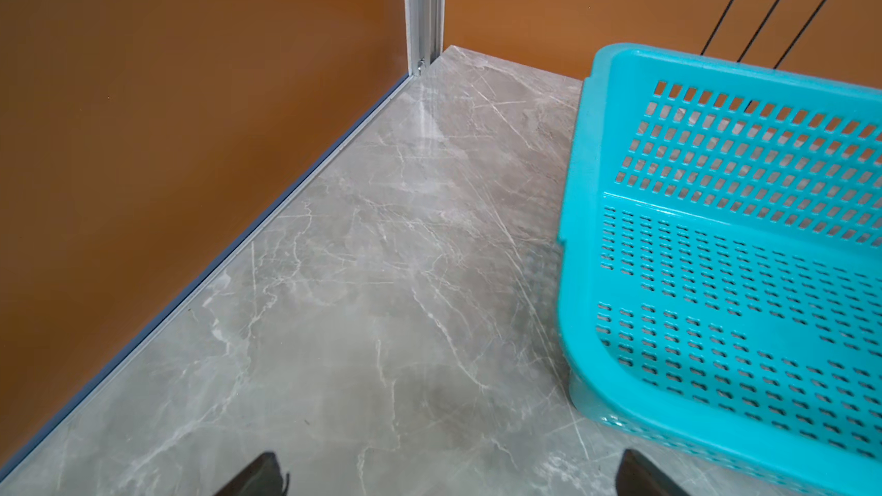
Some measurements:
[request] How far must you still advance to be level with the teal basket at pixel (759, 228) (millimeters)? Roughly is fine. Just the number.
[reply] 213
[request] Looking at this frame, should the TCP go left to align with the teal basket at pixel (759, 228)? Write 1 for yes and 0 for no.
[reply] 0
